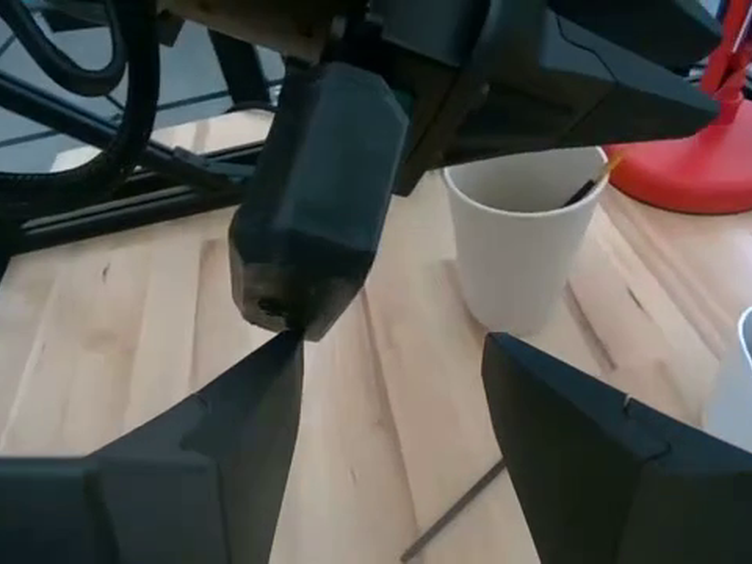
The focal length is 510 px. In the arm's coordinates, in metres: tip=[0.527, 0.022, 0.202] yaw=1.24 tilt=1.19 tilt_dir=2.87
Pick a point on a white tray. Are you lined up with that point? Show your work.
White tray: pixel (738, 422)
Going straight down, the gripper lands at: (402, 370)
Error right in the picture ≈ 0.159 m
Error up in the picture ≈ 0.070 m (as if seen from straight overhead; perspective puts the point's pixel below the landing spot)
Picture right, in the arm's axes = (cos(yaw), sin(yaw)) = (cos(1.24), sin(1.24)) = (0.325, 0.946)
Picture up, in the arm's axes = (-sin(yaw), cos(yaw)) = (-0.946, 0.325)
Move = error right * picture right + error up * picture up = 0.159 * (0.325, 0.946) + 0.070 * (-0.946, 0.325) = (-0.015, 0.173) m
Target = tip + move = (0.527, 0.022) + (-0.015, 0.173) = (0.512, 0.195) m
Length of the move = sqrt((-0.015)^2 + 0.173^2) = 0.174 m
Lined up (within 0.02 m)? 0.174 >= 0.02, so no
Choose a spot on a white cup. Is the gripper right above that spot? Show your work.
White cup: pixel (519, 229)
Going straight down, the gripper lands at: (402, 370)
Error right in the picture ≈ 0.064 m
Error up in the picture ≈ 0.146 m
Picture right, in the arm's axes = (cos(yaw), sin(yaw)) = (cos(1.24), sin(1.24)) = (0.325, 0.946)
Picture up, in the arm's axes = (-sin(yaw), cos(yaw)) = (-0.946, 0.325)
Move = error right * picture right + error up * picture up = 0.064 * (0.325, 0.946) + 0.146 * (-0.946, 0.325) = (-0.117, 0.108) m
Target = tip + move = (0.527, 0.022) + (-0.117, 0.108) = (0.410, 0.130) m
Length of the move = sqrt((-0.117)^2 + 0.108^2) = 0.159 m
Lined up (within 0.02 m)? 0.159 >= 0.02, so no
